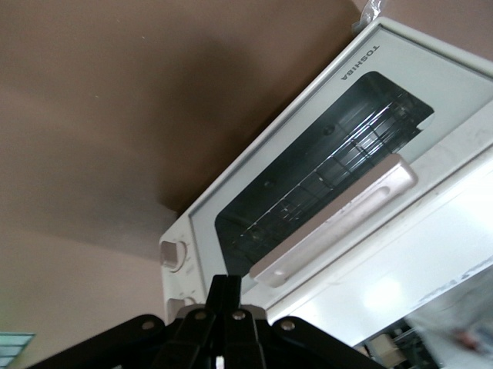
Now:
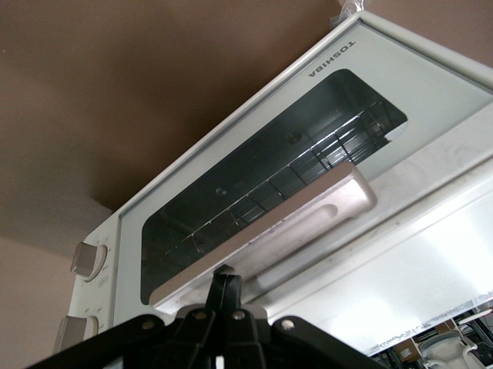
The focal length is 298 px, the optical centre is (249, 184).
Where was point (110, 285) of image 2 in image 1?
[198, 272]
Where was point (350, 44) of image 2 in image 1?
[375, 48]
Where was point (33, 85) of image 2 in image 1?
[117, 118]
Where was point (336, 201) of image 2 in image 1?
[388, 183]
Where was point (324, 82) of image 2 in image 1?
[356, 84]
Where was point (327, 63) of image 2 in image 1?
[356, 67]
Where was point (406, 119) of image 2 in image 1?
[433, 111]
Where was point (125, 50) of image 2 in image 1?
[186, 79]
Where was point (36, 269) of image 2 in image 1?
[117, 269]
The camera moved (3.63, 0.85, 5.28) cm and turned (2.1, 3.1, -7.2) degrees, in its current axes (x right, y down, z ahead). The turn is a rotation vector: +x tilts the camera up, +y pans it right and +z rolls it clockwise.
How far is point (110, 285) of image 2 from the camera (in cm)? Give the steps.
Same point in image 1: (198, 272)
Lens distortion: small
Corrected for the turn = (198, 272) rotated by (-2.1, -3.1, 7.2) degrees = (169, 277)
Shift in x = 169 - 110 = 59 px
Pixels from centre = 169 - 249 = -80 px
Depth = (focal length * move right - pixels from centre * move ahead) / shift = (298 * 3.63 - (-80) * 5.28) / 59 = (1081.74 - (-422.4)) / 59 = 1504.14 / 59 = 25.5 cm
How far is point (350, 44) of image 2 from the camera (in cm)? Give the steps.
Same point in image 1: (375, 48)
Lens distortion: small
Corrected for the turn = (375, 48) rotated by (-2.1, -3.1, 7.2) degrees = (369, 79)
Shift in y = 79 - 44 = 35 px
Pixels from centre = 79 - 184 = -105 px
Depth = (focal length * move down - pixels from centre * move ahead) / shift = (298 * 0.85 - (-105) * 5.28) / 35 = (253.3 - (-554.4)) / 35 = 807.7 / 35 = 23.1 cm
